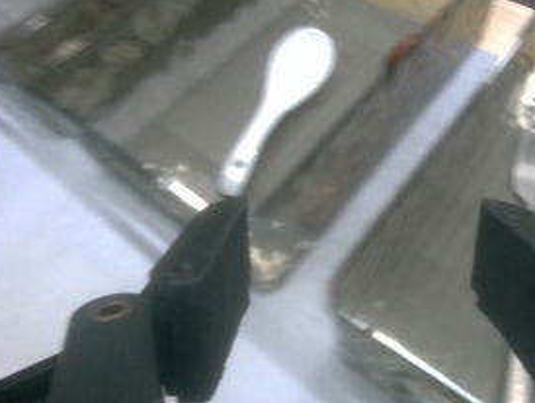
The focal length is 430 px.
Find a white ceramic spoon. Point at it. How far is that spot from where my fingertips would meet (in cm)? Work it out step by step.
Where the fingertips would meet: pixel (357, 224), depth ≈ 11.2 cm
White ceramic spoon: pixel (301, 57), depth ≈ 29.2 cm
Forward = object depth - fingertip depth = 29.2 - 11.2 = 18.0 cm
Right of the fingertips ≈ -2.4 cm
Down from the fingertips ≈ -10.4 cm
Total distance = √(forward² + right² + down²) = √(18.0² + (-2.4)² + (-10.4)²) = 20.9 cm
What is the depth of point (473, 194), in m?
0.254
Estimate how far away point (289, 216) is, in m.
0.190
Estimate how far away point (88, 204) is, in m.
0.262
